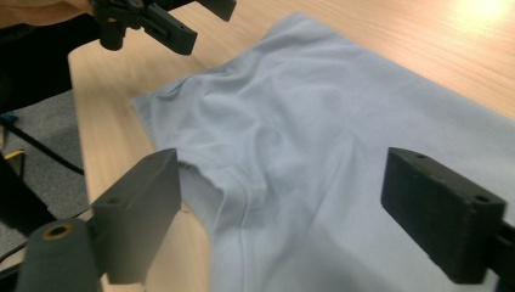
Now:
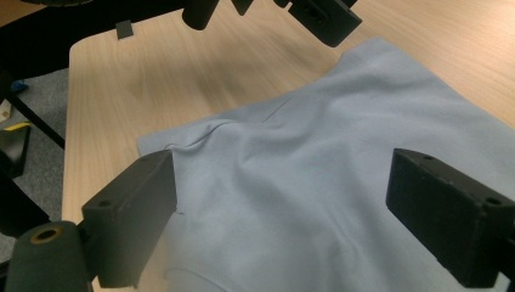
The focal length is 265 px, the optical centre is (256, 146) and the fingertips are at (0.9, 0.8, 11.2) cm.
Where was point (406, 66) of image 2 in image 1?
[315, 28]
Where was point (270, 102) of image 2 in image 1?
[223, 63]
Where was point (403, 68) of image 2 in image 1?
[313, 29]
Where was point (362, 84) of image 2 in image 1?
[286, 42]
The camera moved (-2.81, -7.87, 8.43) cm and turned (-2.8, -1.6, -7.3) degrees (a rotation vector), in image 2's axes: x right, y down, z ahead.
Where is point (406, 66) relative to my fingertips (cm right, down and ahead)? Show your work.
Match in image 1: (315, 28)
Lens distortion: small
Corrected for the turn = (315, 28) rotated by (2.8, 1.6, 7.3) degrees = (340, 20)
Parallax in x = 340 − 406 = -66 px
Pixels from centre = 340 − 256 = 84 px
Depth = (focal length × move right − pixels from centre × move ahead) ÷ parallax = (265 × (-2.81) − 84 × 8.43) ÷ (-66) = (-744.65 − 708.12) ÷ (-66) = -1452.77 ÷ (-66) = 22.0 cm
Right of the camera ≈ 12.6 cm
Down from the camera ≈ -6.7 cm
From the fingertips = (right, down, depth) − fingertips = (12.6, -6.7, 22.0) − (0.9, 0.8, 11.2) = (11.7, -7.5, 10.8) cm
Between the fingers? no
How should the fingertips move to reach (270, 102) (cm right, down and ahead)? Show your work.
Match in image 1: (223, 63)
Lens distortion: small
Corrected for the turn = (223, 63) rotated by (2.8, 1.6, 7.3) degrees = (242, 46)
Parallax in y = 46 − 102 = -56 px
Pixels from centre = 46 − 146 = -100 px
Depth = (focal length × move down − pixels from centre × move ahead) ÷ parallax = (265 × (-7.87) − (-100) × 8.43) ÷ (-56) = (-2085.55 − (-843)) ÷ (-56) = -1242.55 ÷ (-56) = 22.2 cm
Right of the camera = (x − centre x) × depth ÷ focal length = (270 − 256) × 22.2 ÷ 265 = 1.2 cm
Down from the camera = (y − centre y) × depth ÷ focal length = (102 − 146) × 22.2 ÷ 265 = -3.7 cm
From the fingertips = (right, down, depth) − fingertips = (1.2, -3.7, 22.2) − (0.9, 0.8, 11.2) = (0.3, -4.5, 11.0) cm
Between the fingers? no
